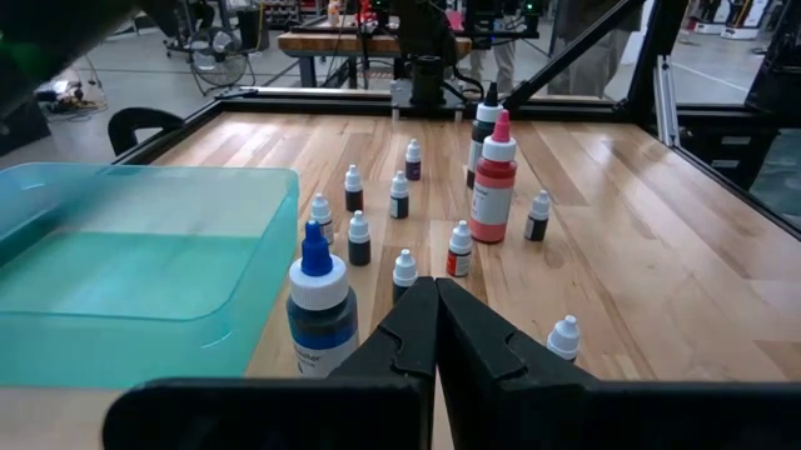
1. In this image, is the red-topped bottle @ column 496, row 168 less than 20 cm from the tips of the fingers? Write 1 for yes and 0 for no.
0
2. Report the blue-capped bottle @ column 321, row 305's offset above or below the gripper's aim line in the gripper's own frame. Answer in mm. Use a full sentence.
In gripper coordinates, the vertical correction needed to align with the blue-capped bottle @ column 321, row 305 is 40 mm down.
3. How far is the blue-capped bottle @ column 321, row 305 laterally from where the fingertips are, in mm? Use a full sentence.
With respect to the gripper tips, the lateral displacement of the blue-capped bottle @ column 321, row 305 is 48 mm to the left.
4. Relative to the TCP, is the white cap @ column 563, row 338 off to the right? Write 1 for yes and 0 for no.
1
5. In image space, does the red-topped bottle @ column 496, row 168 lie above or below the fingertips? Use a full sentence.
The red-topped bottle @ column 496, row 168 appears above the fingertips in the photo.
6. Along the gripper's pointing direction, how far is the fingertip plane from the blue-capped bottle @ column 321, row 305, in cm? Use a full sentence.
Moving straight along its axis, the tool tip reaches the level of the blue-capped bottle @ column 321, row 305 after 6.4 cm.
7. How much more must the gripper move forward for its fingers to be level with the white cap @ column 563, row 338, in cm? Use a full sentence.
The fingertips would come level with the white cap @ column 563, row 338 after a forward move of 10.3 cm.
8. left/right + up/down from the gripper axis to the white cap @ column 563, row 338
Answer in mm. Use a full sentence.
Aligning the claw with the white cap @ column 563, row 338 in the end effector's frame takes 83 mm to the right and 84 mm down.
